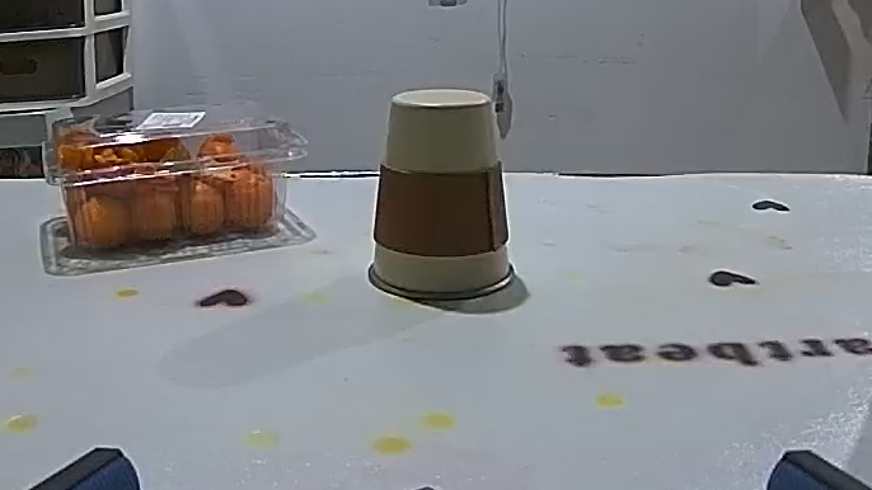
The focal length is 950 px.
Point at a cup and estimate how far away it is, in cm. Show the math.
Position in the image: (437, 241)
Edges: (378, 194), (504, 194)
Apparent size = 504 - 378 = 126 px
Real size ≈ 7.0 cm
Distance = focal length × real size / apparent size = 950 × 7.0 / 126 = 52.8 cm
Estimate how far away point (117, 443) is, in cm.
36.9
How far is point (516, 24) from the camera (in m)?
1.35
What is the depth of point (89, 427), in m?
0.38
